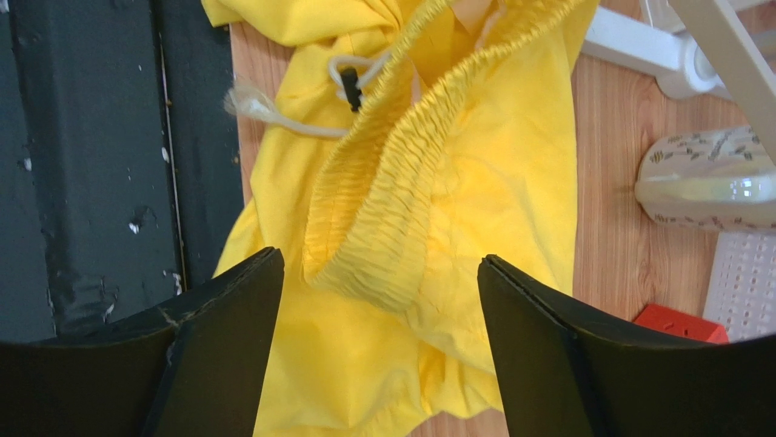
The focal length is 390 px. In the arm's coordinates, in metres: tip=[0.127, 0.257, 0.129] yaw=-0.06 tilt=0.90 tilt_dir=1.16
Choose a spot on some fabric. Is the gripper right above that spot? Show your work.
Fabric: at (386, 205)
Going straight down, the gripper lands at: (351, 250)
Error right in the image ≈ 0.018 m
Error up in the image ≈ 0.021 m
Image right, in the arm's axes = (cos(yaw), sin(yaw)) = (cos(-0.06), sin(-0.06)) = (0.998, -0.060)
Image up, in the arm's axes = (-sin(yaw), cos(yaw)) = (0.060, 0.998)
Move = error right × image right + error up × image up = 0.018 × (0.998, -0.060) + 0.021 × (0.060, 0.998) = (0.019, 0.020) m
New position = tip + move = (0.127, 0.257) + (0.019, 0.020) = (0.146, 0.277) m
Length of the move = √(0.019² + 0.020²) = 0.028 m
Lined up (within 0.02 m)? 0.028 ≥ 0.02, so no
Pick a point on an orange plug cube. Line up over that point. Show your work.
Orange plug cube: at (658, 317)
Going straight down, the gripper lands at: (351, 250)
Error right in the image ≈ 0.318 m
Error up in the image ≈ -0.090 m
Image right, in the arm's axes = (cos(yaw), sin(yaw)) = (cos(-0.06), sin(-0.06)) = (0.998, -0.060)
Image up, in the arm's axes = (-sin(yaw), cos(yaw)) = (0.060, 0.998)
Move = error right × image right + error up × image up = 0.318 × (0.998, -0.060) + (-0.090) × (0.060, 0.998) = (0.312, -0.109) m
New position = tip + move = (0.127, 0.257) + (0.312, -0.109) = (0.439, 0.148) m
Length of the move = √(0.312² + (-0.109)²) = 0.330 m
Lined up before the move (within 0.02 m)? 0.330 ≥ 0.02, so no
